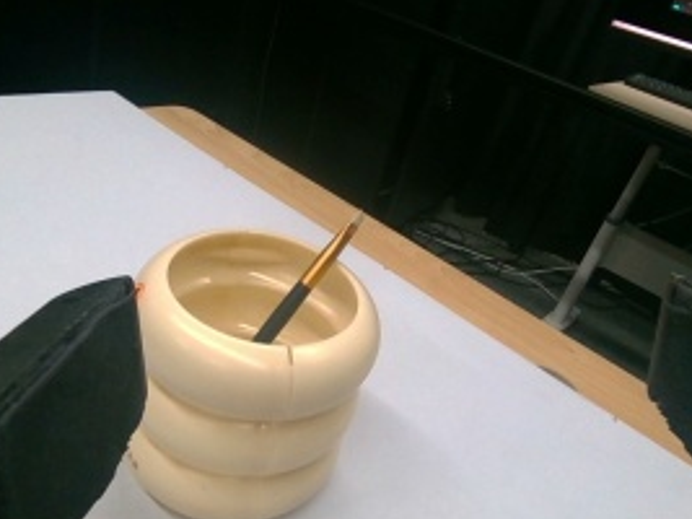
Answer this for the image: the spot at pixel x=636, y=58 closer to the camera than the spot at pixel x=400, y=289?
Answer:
no
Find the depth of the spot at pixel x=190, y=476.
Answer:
8.7 inches
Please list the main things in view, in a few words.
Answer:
Cream ridged pot, brush, white-covered table, cables, keyboard
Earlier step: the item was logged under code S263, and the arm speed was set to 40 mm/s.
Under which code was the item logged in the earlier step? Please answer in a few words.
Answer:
Code S263
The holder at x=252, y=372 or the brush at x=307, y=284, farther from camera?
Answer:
the brush
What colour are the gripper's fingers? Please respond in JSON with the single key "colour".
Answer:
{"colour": "black"}
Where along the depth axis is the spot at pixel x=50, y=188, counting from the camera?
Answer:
17.0 inches
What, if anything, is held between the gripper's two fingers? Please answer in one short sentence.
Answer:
The gripper is not grasping anything, although its left finger is right beside the cream pot.
